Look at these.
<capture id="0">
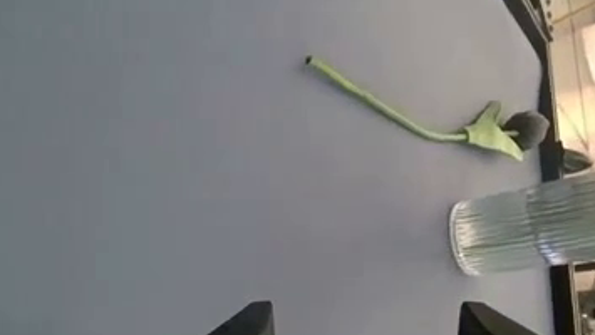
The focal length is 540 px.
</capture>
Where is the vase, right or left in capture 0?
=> right
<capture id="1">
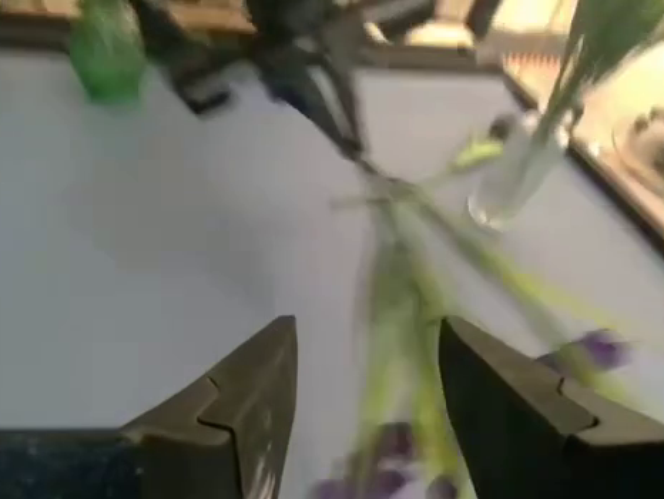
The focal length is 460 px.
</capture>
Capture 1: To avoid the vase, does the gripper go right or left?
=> left
